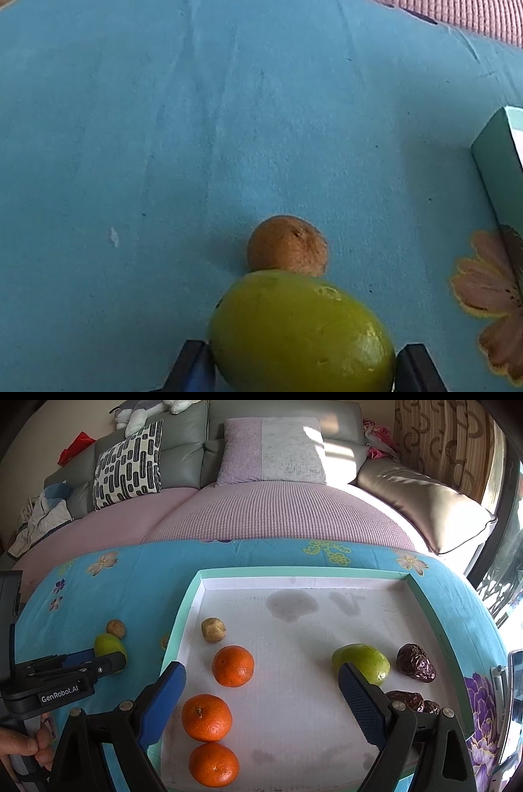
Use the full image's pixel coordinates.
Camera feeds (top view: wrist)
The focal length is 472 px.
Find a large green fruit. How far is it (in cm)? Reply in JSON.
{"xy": [303, 351], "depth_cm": 10.2}
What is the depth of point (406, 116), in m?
0.23
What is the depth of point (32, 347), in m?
0.12
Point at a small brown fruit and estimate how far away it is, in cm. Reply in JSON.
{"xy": [286, 243], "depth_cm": 14.3}
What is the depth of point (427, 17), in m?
0.30
